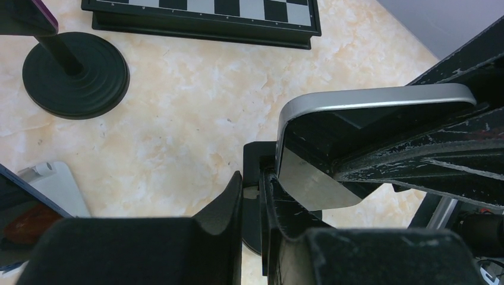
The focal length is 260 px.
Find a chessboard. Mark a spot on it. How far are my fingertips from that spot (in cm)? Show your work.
Where the fingertips would meet: at (256, 176), depth ~ 14.9 cm
Chessboard: at (279, 23), depth ~ 36.8 cm
Forward = object depth - fingertip depth = 36.8 - 14.9 = 21.9 cm
Right of the fingertips ~ 3.3 cm
Down from the fingertips ~ -19.1 cm
Straight-line distance = sqrt(forward**2 + right**2 + down**2) = sqrt(21.9**2 + 3.3**2 + (-19.1)**2) = 29.2 cm
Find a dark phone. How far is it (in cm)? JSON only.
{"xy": [27, 19], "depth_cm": 17.5}
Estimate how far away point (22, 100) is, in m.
0.299
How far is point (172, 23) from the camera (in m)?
0.344
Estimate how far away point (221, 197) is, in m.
0.102
